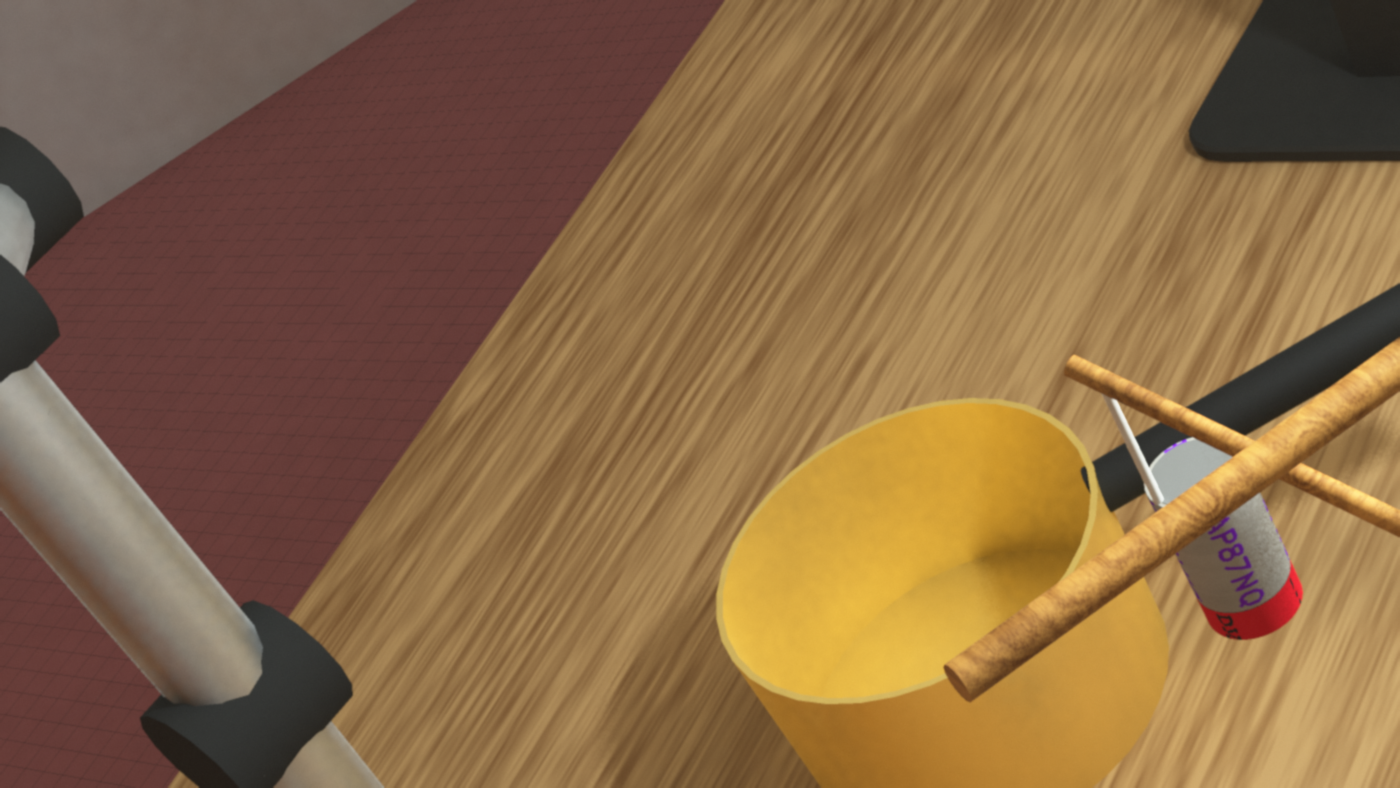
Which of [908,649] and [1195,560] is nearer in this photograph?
[1195,560]

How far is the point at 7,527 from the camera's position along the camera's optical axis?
3427 mm

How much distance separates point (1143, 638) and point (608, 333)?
477 millimetres

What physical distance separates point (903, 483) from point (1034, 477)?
6.0cm

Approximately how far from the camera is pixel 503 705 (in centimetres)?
128.3

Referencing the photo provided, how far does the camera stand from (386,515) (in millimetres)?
1446

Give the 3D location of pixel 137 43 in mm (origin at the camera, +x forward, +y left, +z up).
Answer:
(3910, 832, 519)

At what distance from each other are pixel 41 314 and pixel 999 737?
40.4 cm

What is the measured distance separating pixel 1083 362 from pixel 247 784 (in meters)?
0.484

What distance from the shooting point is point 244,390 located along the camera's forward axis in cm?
341.4

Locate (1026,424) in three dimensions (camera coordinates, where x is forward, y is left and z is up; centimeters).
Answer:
(112.7, -13.9, -1.3)

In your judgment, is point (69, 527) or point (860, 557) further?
point (860, 557)

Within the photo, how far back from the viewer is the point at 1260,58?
1379 millimetres

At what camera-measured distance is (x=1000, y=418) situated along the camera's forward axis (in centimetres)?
113.6

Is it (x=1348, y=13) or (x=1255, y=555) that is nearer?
(x=1255, y=555)

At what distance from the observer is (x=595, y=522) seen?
4.455 ft

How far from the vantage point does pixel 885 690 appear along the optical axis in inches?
45.97
